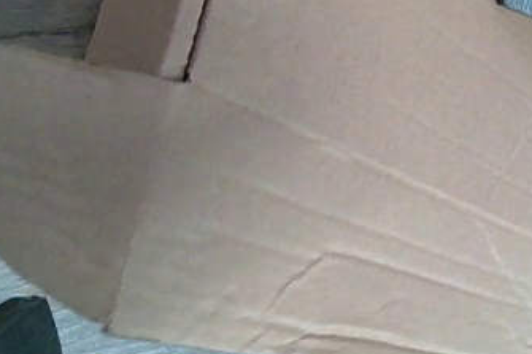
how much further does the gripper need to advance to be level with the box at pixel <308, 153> 0.058 meters
